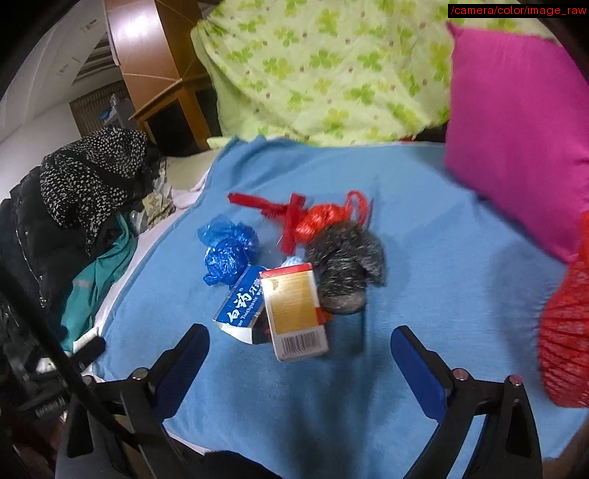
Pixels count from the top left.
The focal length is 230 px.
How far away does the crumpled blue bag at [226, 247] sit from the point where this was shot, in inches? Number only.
12.0

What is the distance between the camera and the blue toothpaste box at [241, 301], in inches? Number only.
9.9

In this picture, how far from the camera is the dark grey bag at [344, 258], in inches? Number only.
9.3

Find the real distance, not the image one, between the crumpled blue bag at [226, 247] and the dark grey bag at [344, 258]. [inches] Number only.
6.5

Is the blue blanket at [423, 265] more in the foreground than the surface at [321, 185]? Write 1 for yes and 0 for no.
1

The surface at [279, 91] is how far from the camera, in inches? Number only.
28.0

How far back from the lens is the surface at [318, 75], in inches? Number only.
26.9

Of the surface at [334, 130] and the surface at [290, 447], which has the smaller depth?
surface at [290, 447]

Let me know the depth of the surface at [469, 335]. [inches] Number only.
7.1

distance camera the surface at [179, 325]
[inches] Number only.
12.0

